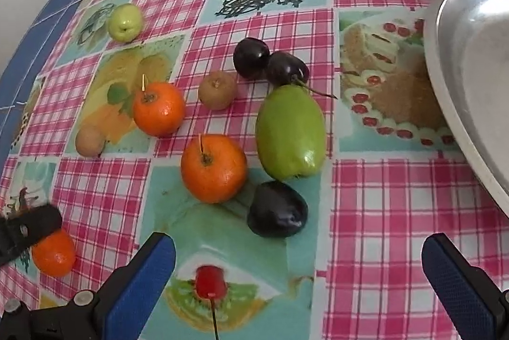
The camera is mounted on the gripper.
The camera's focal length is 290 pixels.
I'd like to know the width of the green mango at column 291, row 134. approx. 3.5 centimetres
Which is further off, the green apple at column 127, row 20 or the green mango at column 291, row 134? the green apple
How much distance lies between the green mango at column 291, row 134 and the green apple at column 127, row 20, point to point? approx. 21.7 centimetres
